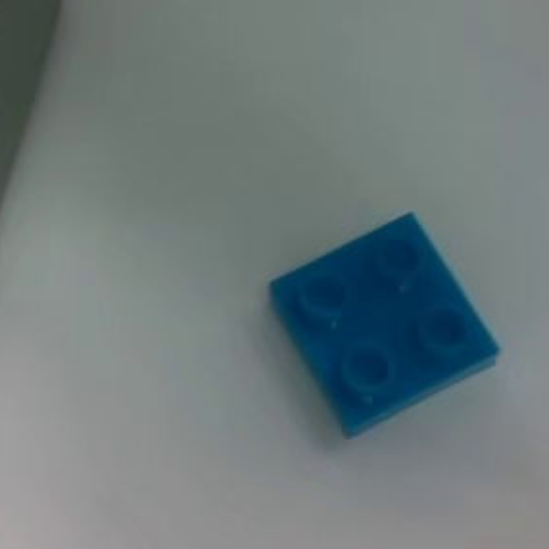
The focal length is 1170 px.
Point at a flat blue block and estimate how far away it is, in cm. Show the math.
Position in the image: (386, 323)
Edge pixels: (343, 246), (422, 398)
Apparent span = √((422 − 343)² + (398 − 246)²) = 171 px
Physical span ≈ 3.2 cm
Depth = focal length × physical span / apparent span = 1170 × 3.2 / 171 = 21.9 cm
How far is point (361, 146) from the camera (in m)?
0.243
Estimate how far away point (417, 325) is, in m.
0.217
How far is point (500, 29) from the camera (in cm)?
25.1
